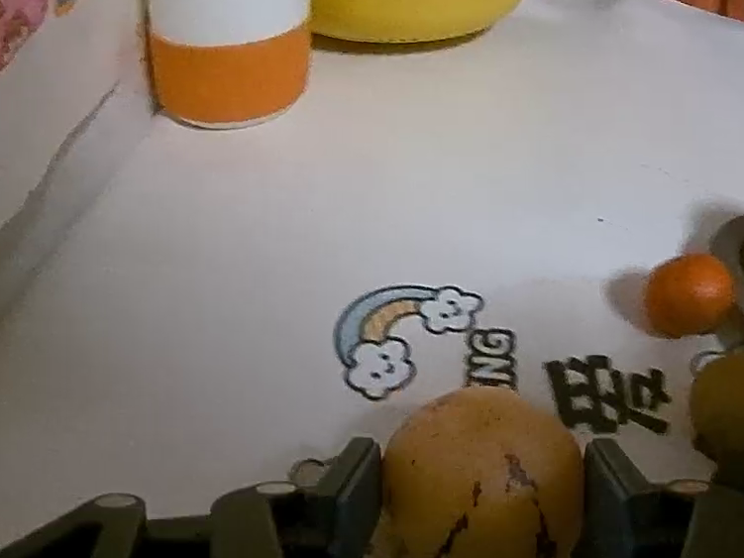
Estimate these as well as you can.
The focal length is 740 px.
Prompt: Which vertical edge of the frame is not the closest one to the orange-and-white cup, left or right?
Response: right

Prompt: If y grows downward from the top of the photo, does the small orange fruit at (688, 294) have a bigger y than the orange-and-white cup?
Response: yes

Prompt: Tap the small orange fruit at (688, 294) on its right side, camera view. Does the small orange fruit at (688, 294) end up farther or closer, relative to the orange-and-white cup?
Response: closer

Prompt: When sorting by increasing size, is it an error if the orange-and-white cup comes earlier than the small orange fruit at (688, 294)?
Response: yes

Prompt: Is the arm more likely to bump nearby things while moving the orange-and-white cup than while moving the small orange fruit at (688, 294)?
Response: yes

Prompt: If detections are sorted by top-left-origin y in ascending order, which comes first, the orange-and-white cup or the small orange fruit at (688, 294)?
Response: the orange-and-white cup

